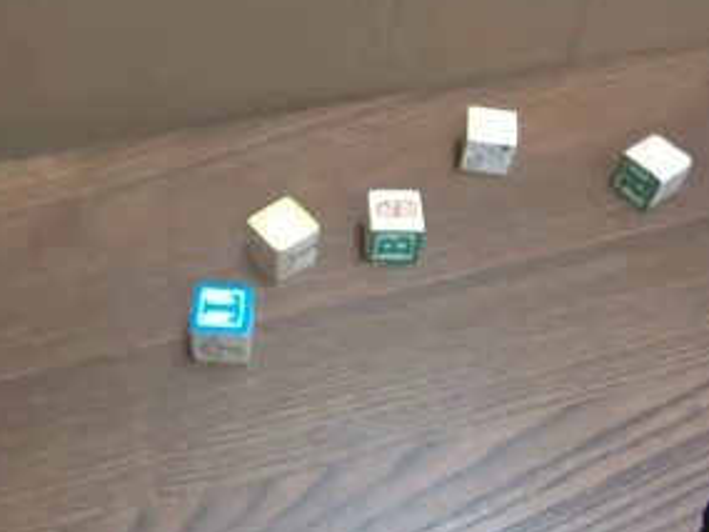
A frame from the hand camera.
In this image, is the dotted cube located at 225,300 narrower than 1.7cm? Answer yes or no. no
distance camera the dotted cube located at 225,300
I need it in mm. 422
